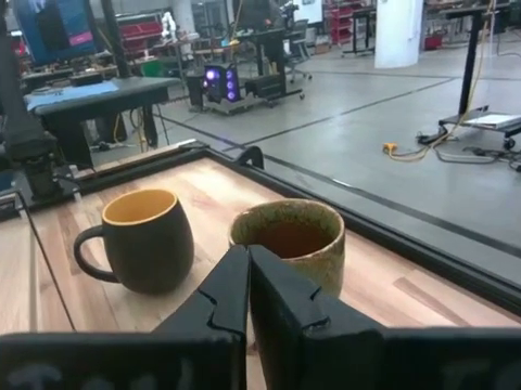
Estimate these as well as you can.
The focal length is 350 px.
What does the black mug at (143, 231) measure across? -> Approximately 13.7 cm
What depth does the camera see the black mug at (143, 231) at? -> Approximately 37.0 cm
